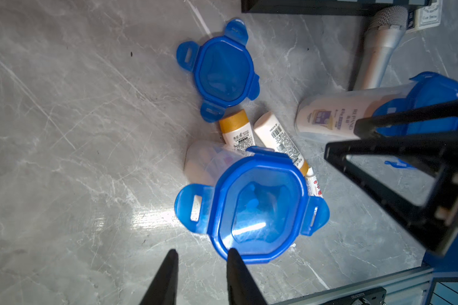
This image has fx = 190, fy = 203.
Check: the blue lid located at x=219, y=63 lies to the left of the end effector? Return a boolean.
false
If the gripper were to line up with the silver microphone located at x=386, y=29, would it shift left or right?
right
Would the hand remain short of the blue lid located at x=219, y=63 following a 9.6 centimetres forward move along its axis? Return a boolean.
true
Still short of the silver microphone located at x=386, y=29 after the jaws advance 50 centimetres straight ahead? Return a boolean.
false
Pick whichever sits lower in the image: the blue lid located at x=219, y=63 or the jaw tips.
the jaw tips
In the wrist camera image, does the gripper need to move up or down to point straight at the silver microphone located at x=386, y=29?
up
